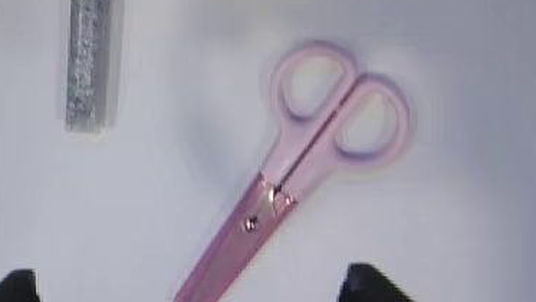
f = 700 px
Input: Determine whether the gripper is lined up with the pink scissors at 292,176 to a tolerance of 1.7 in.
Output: Nope
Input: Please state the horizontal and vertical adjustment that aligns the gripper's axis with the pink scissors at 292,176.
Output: 1.7 in to the right; 1.9 in down
